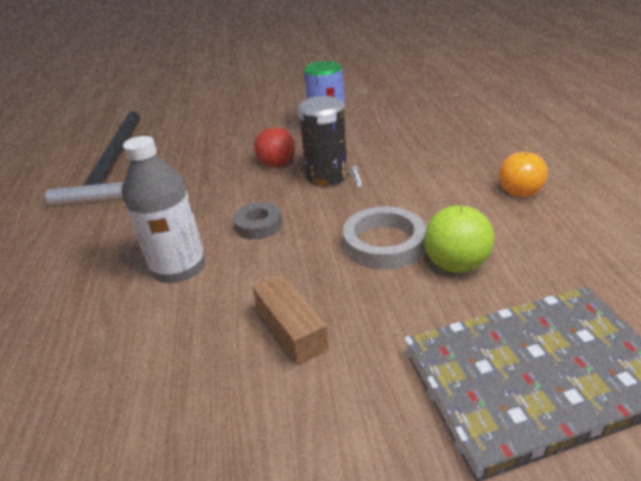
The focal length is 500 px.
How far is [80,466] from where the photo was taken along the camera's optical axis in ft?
1.420

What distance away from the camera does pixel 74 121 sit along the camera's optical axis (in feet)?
3.534

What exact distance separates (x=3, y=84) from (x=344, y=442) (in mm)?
1343

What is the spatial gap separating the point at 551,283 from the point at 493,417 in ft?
0.704

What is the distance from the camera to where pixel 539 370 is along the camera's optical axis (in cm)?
44.1

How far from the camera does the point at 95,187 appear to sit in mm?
779

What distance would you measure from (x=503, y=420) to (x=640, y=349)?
158 millimetres

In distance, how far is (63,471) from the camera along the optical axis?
1.412 feet

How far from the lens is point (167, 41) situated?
5.137ft

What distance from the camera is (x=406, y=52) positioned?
1.303 meters

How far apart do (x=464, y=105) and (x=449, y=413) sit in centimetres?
73.2

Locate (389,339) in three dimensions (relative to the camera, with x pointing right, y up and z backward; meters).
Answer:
(0.072, -0.102, -0.514)

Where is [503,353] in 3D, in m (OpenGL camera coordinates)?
(0.171, -0.105, -0.460)

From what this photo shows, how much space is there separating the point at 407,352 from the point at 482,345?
0.240 feet

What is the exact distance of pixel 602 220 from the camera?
2.114 ft

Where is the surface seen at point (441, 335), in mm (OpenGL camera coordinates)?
(119, -92, -485)

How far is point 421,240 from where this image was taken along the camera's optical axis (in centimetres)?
60.5

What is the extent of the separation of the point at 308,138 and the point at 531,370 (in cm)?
44.0
